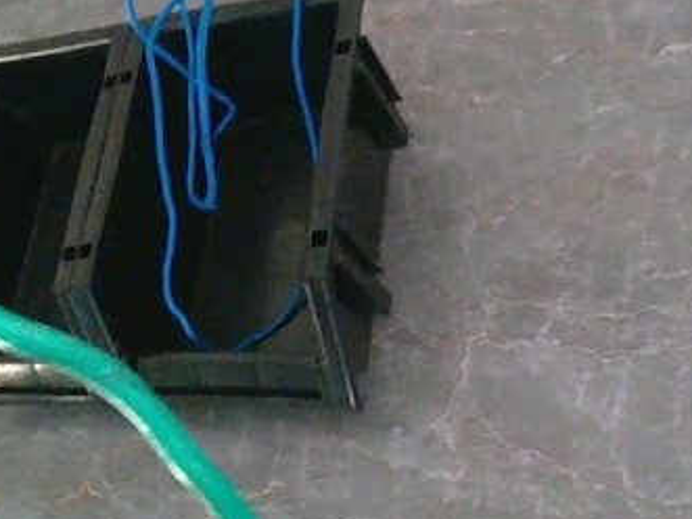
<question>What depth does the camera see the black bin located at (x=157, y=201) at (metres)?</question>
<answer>approx. 0.406 m</answer>
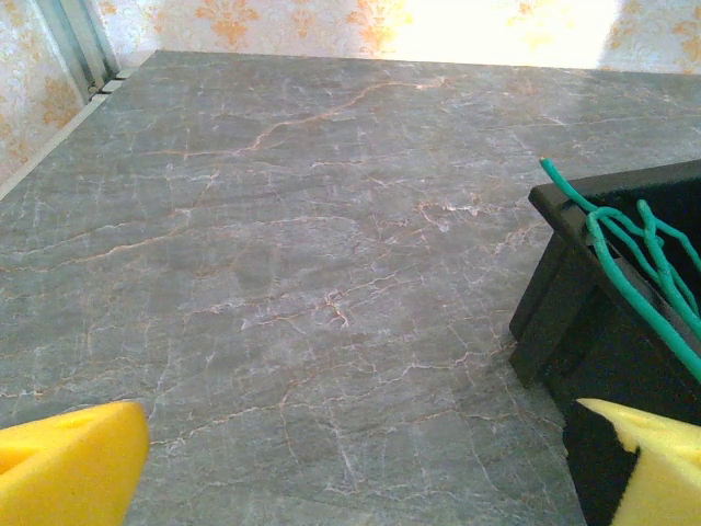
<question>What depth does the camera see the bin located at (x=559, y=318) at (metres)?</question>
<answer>approx. 0.151 m</answer>
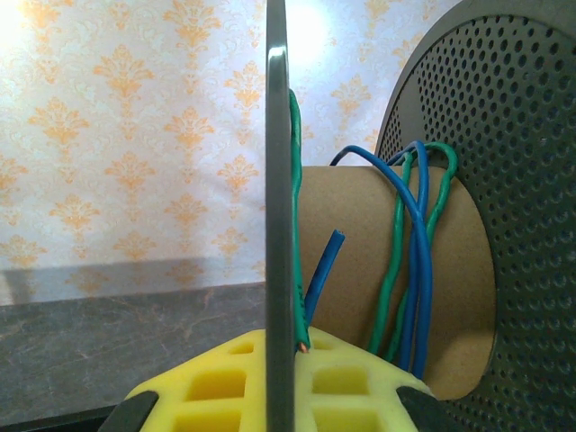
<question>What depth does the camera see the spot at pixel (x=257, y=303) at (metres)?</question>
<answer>approx. 0.603 m</answer>
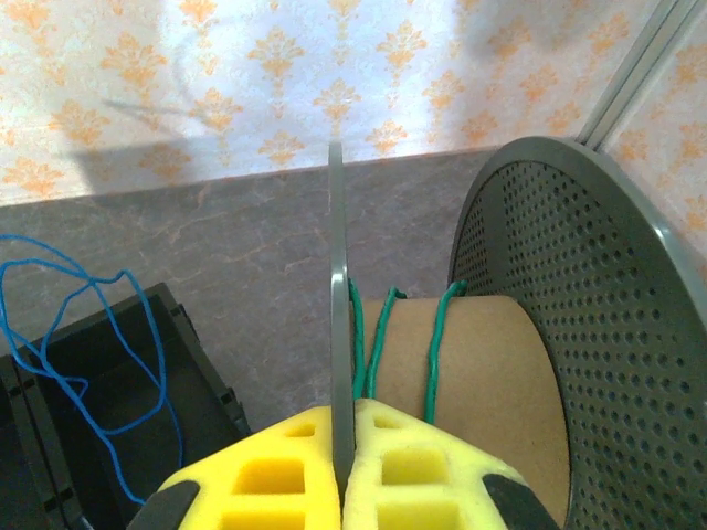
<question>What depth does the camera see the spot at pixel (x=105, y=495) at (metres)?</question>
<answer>approx. 0.324 m</answer>
